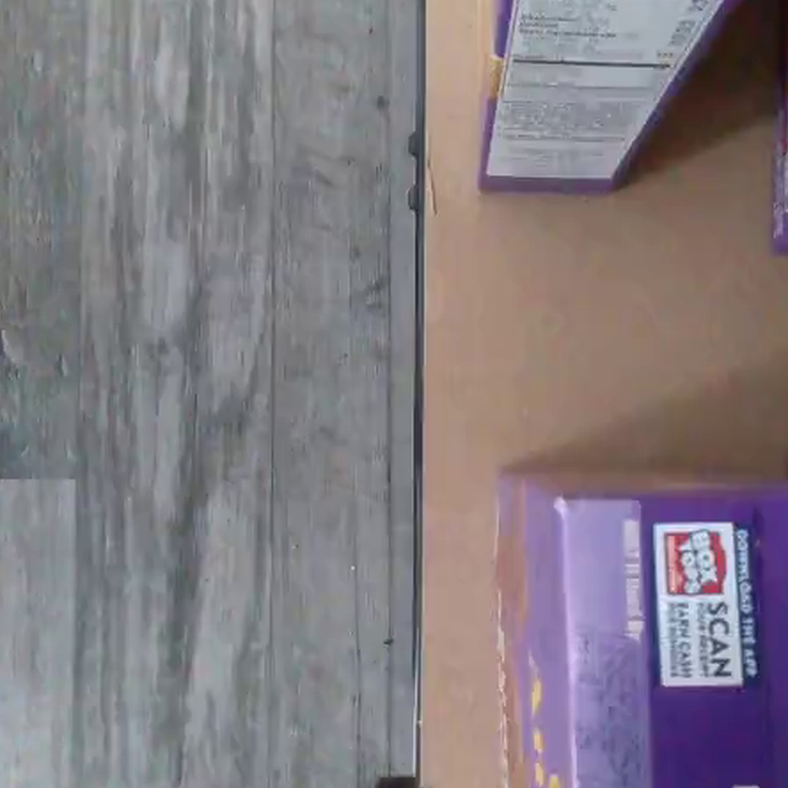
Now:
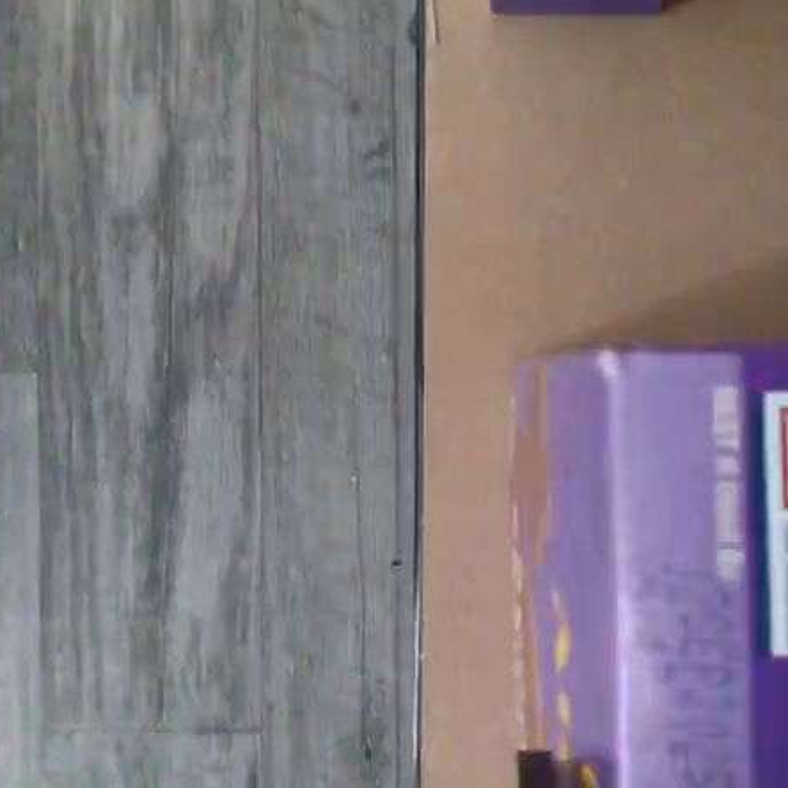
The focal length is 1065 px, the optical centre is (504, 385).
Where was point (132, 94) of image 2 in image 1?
[165, 239]
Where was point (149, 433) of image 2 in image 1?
[174, 531]
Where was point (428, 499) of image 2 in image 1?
[426, 586]
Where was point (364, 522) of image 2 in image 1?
[361, 606]
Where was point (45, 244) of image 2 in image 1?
[86, 367]
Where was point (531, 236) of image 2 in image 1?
[511, 368]
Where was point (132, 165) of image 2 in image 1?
[164, 300]
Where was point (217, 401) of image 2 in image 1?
[233, 502]
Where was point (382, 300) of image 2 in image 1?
[378, 414]
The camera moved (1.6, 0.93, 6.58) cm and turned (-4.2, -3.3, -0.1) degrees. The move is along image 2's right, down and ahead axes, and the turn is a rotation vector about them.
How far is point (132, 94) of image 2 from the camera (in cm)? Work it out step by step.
In image 1: (165, 239)
Lens distortion: small
Corrected for the turn = (165, 239) rotated by (4.2, 3.3, 0.1) degrees = (228, 161)
Parallax in x = 228 - 132 = 96 px
Pixels from centre = 228 - 504 = -276 px
Depth = (focal length * move right - pixels from centre * move ahead) / parallax = (1065 * 1.6 - (-276) * 6.58) / 96 = (1704 - (-1816.08)) / 96 = 3520.08 / 96 = 36.7 cm
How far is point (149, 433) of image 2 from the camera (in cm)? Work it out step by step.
In image 1: (174, 531)
Lens distortion: small
Corrected for the turn = (174, 531) rotated by (4.2, 3.3, 0.1) degrees = (242, 450)
Parallax in x = 242 - 149 = 93 px
Pixels from centre = 242 - 504 = -262 px
Depth = (focal length * move right - pixels from centre * move ahead) / parallax = (1065 * 1.6 - (-262) * 6.58) / 93 = (1704 - (-1723.96)) / 93 = 3427.96 / 93 = 36.9 cm
